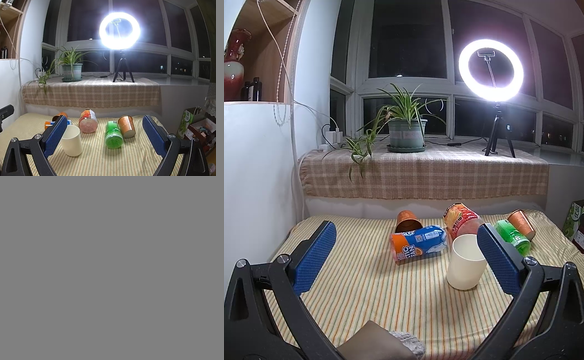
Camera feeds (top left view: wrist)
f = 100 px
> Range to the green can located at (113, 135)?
about 11.6 inches
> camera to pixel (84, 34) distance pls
about 44.6 inches
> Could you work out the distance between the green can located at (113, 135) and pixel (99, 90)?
about 10.5 inches
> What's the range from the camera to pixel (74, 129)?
about 11.4 inches
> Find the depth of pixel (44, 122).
about 17.1 inches
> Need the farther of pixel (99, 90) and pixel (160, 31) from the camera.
pixel (160, 31)
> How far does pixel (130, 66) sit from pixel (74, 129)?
about 44.5 inches
